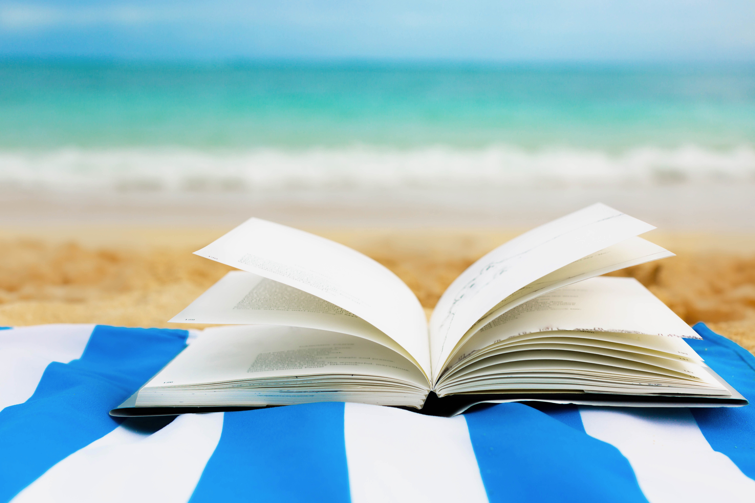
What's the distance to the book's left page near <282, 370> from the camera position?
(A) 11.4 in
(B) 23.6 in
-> A
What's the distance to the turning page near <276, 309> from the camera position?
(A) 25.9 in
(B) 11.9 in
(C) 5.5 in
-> B
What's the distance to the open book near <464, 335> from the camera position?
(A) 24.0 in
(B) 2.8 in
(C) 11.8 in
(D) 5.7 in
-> C
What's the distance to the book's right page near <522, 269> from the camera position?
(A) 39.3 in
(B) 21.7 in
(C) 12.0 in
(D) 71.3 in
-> C
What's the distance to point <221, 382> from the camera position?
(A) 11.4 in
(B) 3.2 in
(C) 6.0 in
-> A
